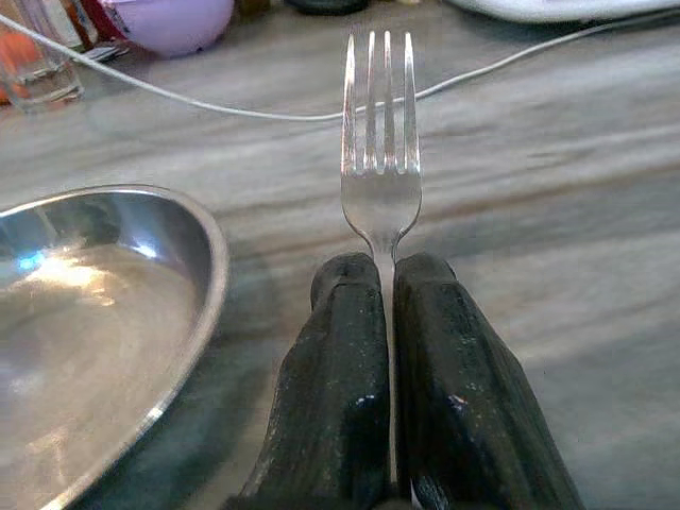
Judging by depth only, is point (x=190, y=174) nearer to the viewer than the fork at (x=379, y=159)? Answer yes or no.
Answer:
No.
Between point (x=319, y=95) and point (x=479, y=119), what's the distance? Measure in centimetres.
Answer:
Roughly 12.0 cm in a straight line.
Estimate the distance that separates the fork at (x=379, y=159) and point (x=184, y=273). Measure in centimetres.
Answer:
Approximately 8.7 cm.
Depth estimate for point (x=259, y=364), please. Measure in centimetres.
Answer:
It's about 13.8 cm away.
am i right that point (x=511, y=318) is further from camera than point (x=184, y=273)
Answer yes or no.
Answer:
No.
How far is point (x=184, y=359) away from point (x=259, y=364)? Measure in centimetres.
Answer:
Looks like 3.4 cm.
